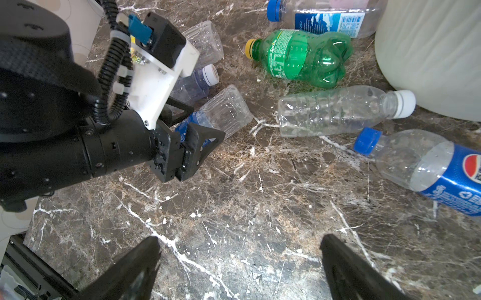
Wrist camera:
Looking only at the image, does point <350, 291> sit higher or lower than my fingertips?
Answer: Lower.
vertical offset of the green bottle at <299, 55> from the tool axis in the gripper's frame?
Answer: Up: 90 millimeters.
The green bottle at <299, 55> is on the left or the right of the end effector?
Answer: right
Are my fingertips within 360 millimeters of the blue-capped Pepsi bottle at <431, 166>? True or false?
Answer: True.
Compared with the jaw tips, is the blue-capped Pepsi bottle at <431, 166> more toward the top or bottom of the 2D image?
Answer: Top.
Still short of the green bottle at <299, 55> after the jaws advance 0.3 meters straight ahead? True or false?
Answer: False.
